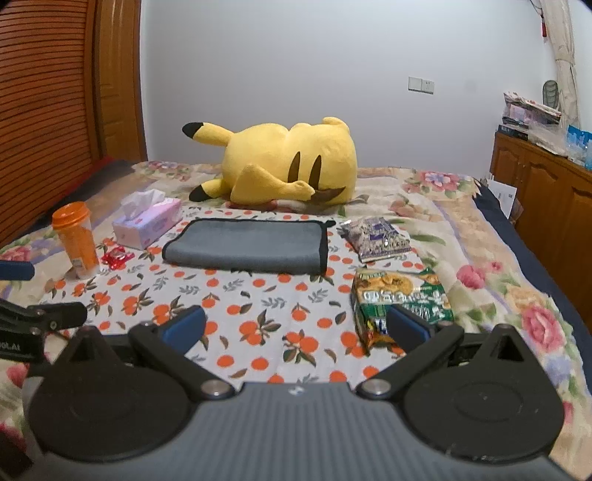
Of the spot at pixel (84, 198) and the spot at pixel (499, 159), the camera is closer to the spot at pixel (84, 198).
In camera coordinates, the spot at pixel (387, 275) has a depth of thirty-nine centimetres.
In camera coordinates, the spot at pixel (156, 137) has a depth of one hundred eighty-one centimetres.
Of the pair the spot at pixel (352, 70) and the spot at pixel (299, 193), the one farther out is the spot at pixel (352, 70).
